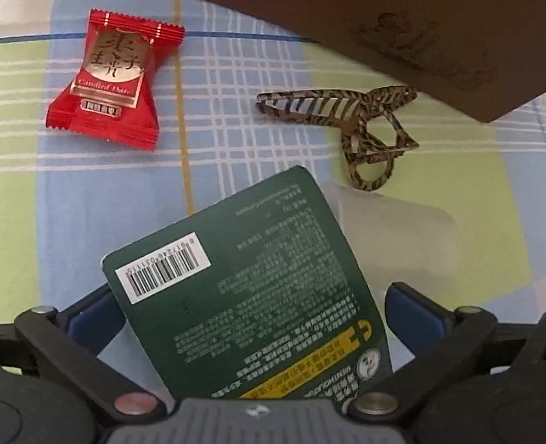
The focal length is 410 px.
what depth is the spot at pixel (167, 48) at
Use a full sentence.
Relative to the camera, the spot at pixel (167, 48) sits at a depth of 191 millimetres.

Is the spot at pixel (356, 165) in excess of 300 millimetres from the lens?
no

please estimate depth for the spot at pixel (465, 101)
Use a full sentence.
The spot at pixel (465, 101) sits 248 millimetres from the camera.

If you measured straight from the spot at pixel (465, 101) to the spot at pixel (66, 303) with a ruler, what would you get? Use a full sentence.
A string stretched from the spot at pixel (465, 101) to the spot at pixel (66, 303) would measure 264 millimetres.

